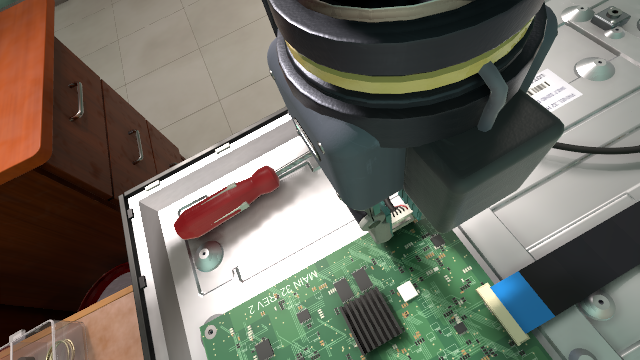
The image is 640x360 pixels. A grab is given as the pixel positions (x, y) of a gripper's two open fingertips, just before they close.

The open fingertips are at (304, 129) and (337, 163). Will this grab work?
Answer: No

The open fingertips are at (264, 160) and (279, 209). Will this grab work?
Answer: Yes

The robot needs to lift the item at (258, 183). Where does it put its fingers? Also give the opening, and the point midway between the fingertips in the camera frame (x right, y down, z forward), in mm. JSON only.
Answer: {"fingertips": [[241, 178], [260, 216]], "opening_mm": 43, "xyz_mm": [-59, 14, 268]}

